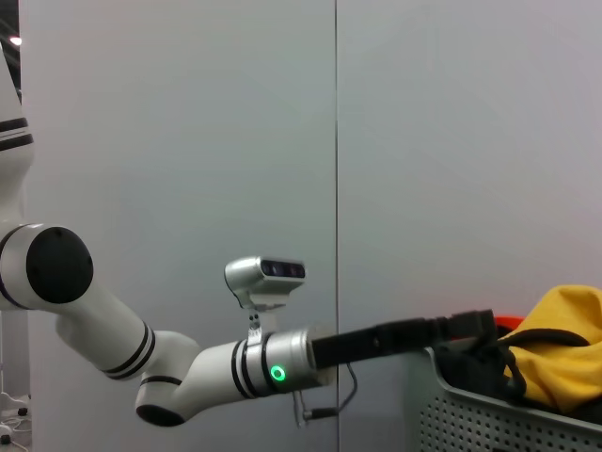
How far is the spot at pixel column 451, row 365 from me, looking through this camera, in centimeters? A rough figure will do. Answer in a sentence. From where the picture was taken, the spot at pixel column 451, row 365 is about 55 cm away.
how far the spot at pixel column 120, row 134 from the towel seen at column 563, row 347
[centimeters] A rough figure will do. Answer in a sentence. The estimated distance from the towel seen at column 563, row 347 to the spot at pixel column 120, row 134 is 55 cm.
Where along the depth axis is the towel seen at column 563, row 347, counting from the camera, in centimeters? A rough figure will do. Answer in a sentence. The depth of the towel seen at column 563, row 347 is 53 cm.
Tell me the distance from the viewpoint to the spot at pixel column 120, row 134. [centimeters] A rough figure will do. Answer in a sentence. The camera sees the spot at pixel column 120, row 134 at a depth of 71 cm.
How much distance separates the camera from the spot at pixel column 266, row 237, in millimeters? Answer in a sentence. The camera sees the spot at pixel column 266, row 237 at a depth of 732 mm.
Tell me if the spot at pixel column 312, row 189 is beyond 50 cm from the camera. yes
